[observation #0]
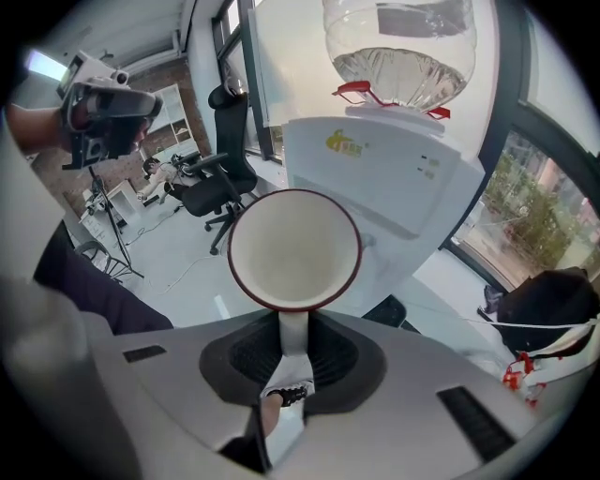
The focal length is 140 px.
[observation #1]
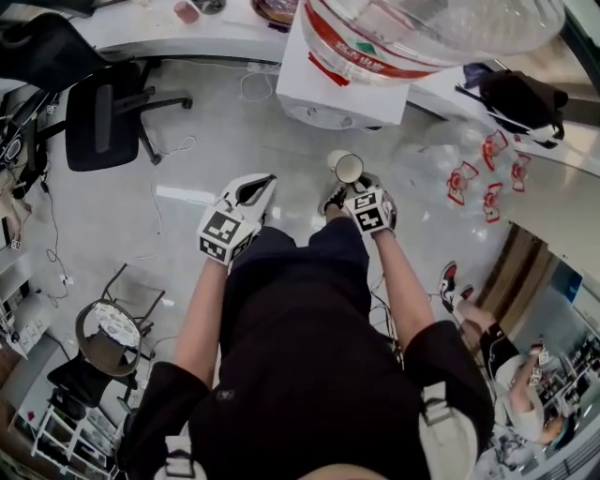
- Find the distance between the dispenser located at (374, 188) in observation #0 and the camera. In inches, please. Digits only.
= 6.2
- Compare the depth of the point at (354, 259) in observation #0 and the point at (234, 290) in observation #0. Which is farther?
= point at (234, 290) in observation #0
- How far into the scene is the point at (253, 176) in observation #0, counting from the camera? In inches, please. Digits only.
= 37.8
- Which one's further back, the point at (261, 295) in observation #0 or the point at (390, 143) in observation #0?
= point at (390, 143) in observation #0
